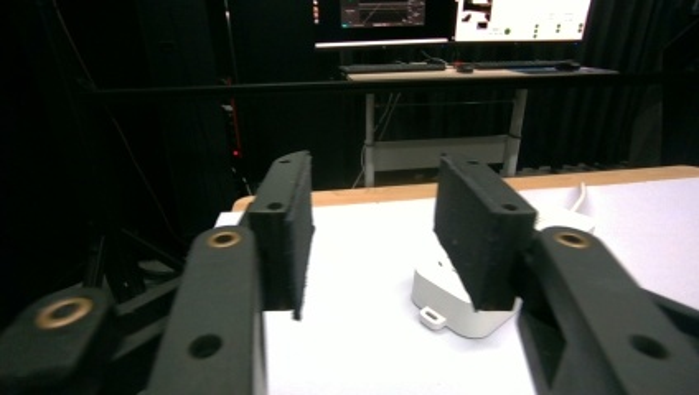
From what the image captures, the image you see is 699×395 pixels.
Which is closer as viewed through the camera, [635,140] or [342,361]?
[342,361]

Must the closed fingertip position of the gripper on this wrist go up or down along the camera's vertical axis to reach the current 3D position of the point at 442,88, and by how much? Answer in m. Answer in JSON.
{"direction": "up", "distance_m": 0.360}

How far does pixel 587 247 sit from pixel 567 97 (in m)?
2.858

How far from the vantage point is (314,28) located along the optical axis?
1564 millimetres

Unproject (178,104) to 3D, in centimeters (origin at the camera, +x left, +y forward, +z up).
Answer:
(63.4, 132.3, 34.8)

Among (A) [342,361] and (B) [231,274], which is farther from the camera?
(A) [342,361]

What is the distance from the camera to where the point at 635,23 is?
2.262m

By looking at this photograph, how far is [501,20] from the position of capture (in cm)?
163.1

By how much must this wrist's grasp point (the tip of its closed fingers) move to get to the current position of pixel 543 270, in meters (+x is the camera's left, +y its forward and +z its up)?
(-0.028, -0.043, -0.012)

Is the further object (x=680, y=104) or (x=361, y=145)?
(x=361, y=145)

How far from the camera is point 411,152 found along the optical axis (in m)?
1.891

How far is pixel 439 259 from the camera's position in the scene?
299mm

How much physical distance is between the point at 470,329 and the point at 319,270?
5.75 inches

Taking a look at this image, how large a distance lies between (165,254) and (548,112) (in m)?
2.476

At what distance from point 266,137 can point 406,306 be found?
195.2 centimetres

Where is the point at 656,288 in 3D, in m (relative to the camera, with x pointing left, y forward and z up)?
(-0.262, 0.303, -0.078)

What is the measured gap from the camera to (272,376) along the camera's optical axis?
0.232 metres

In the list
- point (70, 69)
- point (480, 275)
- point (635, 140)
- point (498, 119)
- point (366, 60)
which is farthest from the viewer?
point (498, 119)

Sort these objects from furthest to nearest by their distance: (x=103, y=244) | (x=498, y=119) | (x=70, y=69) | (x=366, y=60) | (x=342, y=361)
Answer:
(x=498, y=119) > (x=366, y=60) > (x=103, y=244) > (x=70, y=69) > (x=342, y=361)

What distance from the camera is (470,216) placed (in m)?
0.090

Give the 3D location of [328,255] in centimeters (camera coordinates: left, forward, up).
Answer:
(2.1, 36.4, -5.9)

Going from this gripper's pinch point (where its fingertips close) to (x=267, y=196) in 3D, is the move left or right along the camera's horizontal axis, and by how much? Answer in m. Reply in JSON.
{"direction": "left", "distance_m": 0.030}

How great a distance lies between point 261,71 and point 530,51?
1.516m

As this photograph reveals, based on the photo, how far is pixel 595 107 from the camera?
2489mm

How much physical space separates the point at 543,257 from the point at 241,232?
62 millimetres

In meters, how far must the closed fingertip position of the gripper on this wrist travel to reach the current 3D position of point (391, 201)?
0.418

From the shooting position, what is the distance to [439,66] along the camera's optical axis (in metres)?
1.539
